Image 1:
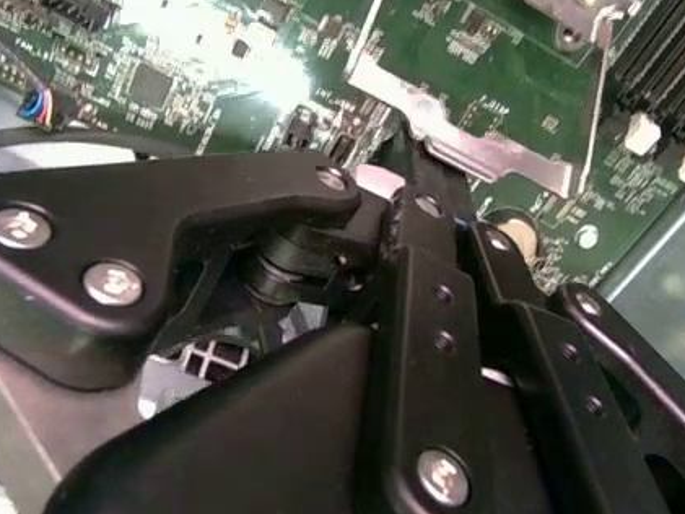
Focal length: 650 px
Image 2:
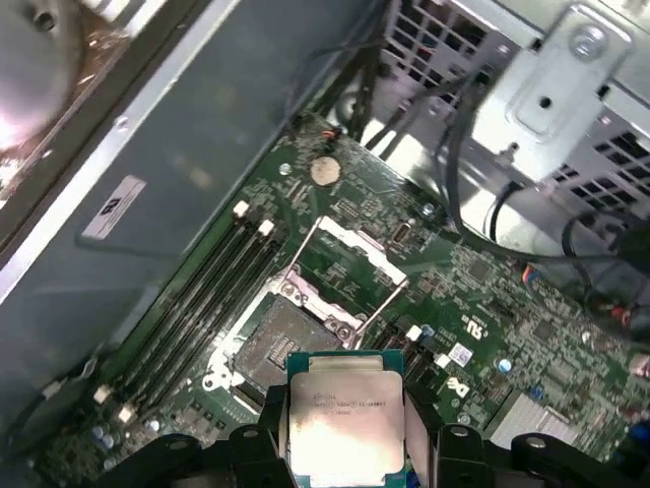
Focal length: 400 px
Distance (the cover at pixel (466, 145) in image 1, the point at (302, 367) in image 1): 9.1 centimeters.
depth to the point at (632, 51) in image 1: 17.5 centimeters.
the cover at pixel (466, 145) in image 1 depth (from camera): 15.2 centimeters.
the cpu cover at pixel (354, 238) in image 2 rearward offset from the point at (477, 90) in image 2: 6.2 centimeters.
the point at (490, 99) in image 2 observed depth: 19.4 centimeters.
